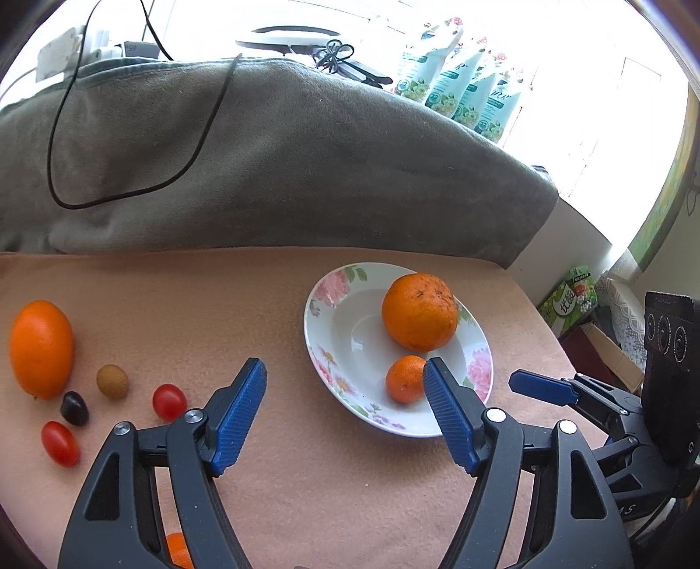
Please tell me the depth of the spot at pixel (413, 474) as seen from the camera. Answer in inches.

6

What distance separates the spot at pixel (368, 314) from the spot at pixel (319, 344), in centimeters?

8

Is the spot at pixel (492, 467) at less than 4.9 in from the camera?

yes

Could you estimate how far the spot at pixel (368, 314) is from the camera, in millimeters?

255

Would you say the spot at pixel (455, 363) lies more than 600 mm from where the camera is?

no

